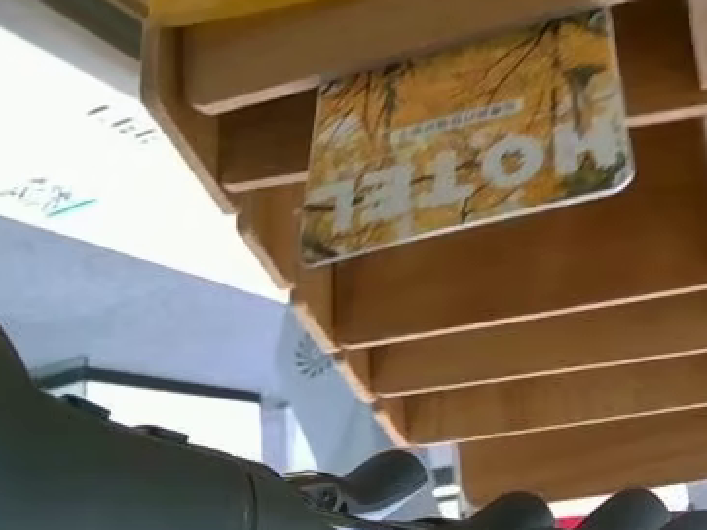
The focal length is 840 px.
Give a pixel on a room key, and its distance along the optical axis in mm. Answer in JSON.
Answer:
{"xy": [464, 141], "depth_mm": 139}

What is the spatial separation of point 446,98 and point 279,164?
0.157 ft

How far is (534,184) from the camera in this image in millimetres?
127

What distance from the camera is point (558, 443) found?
10.44 inches

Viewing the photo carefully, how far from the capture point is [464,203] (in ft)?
0.429

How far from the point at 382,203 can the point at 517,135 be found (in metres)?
0.024

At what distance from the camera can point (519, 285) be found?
0.210 metres

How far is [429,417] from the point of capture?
26.3 cm

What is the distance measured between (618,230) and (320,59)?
0.287 ft

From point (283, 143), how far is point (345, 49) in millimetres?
30

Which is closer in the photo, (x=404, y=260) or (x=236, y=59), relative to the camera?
(x=236, y=59)

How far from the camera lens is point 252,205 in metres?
0.196

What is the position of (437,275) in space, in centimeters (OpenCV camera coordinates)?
(2.3, 0.3, 22.1)

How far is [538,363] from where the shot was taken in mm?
224

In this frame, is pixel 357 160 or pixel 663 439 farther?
pixel 663 439

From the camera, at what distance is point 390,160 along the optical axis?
144 millimetres

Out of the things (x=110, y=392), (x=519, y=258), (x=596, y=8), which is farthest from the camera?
(x=110, y=392)

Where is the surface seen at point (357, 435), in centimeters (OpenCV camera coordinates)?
(1.3, 31.0, 153.8)
